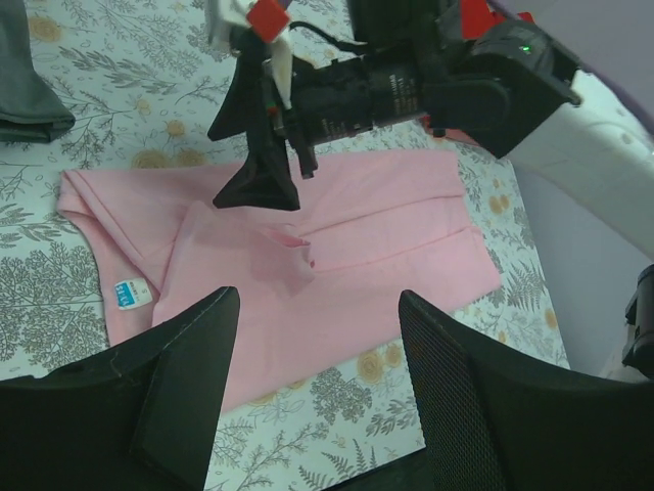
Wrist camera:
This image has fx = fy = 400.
In the pointing direction, the distance still to close between the jaws and the pink cloth @ (382, 227) is thirty centimetres.
To center on the pink cloth @ (382, 227), the arm must translate right.
